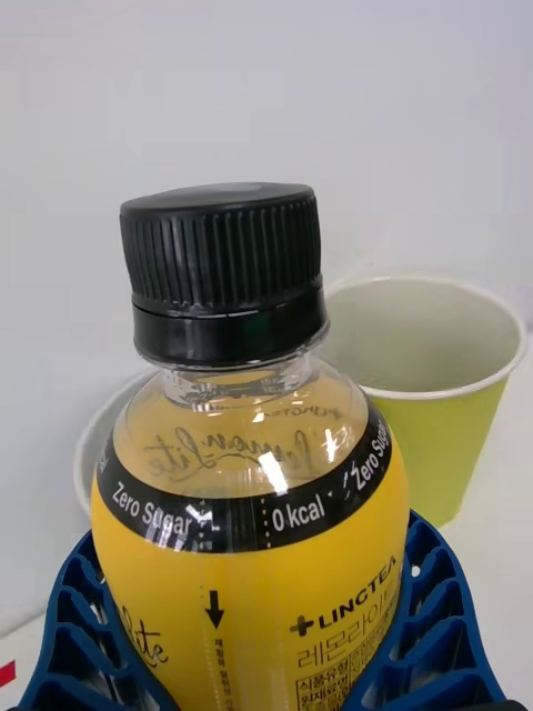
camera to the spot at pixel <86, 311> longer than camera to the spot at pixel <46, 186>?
Yes.
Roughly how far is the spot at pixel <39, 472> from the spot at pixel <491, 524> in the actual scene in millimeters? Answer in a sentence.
The estimated distance from the spot at pixel <491, 524> to the spot at pixel <39, 472> is 470 mm.
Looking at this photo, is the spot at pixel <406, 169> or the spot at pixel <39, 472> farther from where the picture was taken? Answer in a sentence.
Given the spot at pixel <406, 169> and the spot at pixel <39, 472>, the farther one from the lens is the spot at pixel <406, 169>.
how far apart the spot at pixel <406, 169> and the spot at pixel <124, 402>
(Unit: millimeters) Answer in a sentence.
The direct distance between the spot at pixel <406, 169> and the spot at pixel <124, 402> works out to 372 mm.
